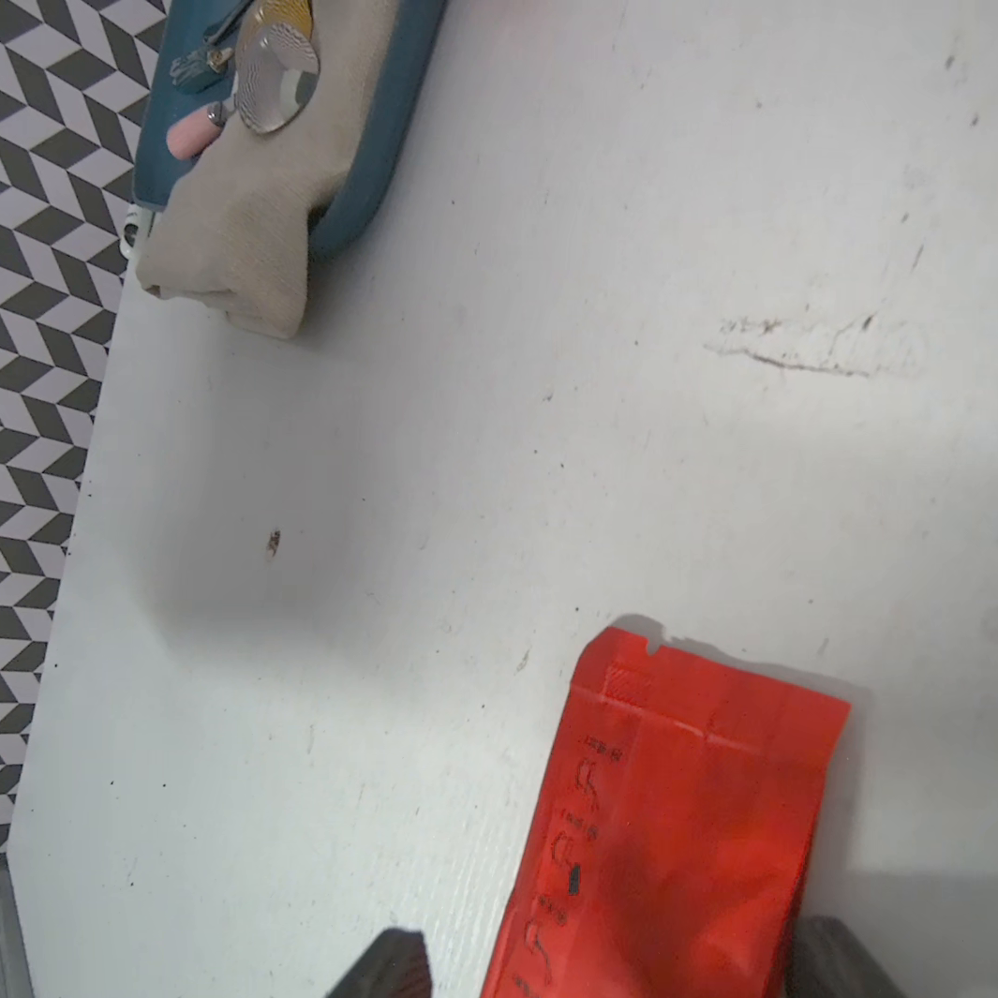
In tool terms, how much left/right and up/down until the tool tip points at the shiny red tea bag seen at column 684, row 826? 21 mm to the right and 10 mm up
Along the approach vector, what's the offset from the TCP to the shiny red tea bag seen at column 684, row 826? 12 mm
